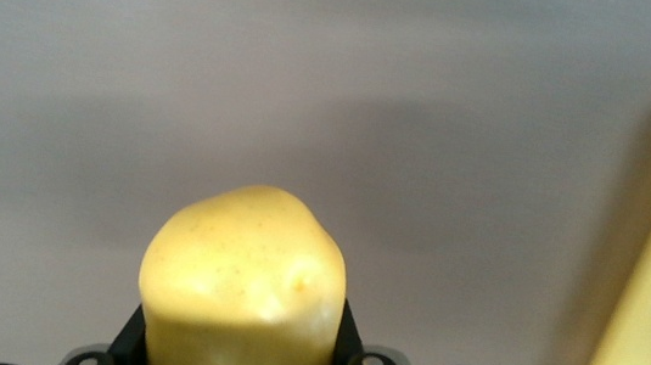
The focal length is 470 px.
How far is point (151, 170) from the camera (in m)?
0.264
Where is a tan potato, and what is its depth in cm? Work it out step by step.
Position in the image: (243, 273)
Opposite edges: (146, 318), (340, 318)
Size in the image = 340 - 146 = 194 px
Actual size ≈ 5.0 cm
Depth = focal length · actual size / size in the image = 470 · 5.0 / 194 = 12.1 cm
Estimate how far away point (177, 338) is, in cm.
11.6
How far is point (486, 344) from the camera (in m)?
0.312
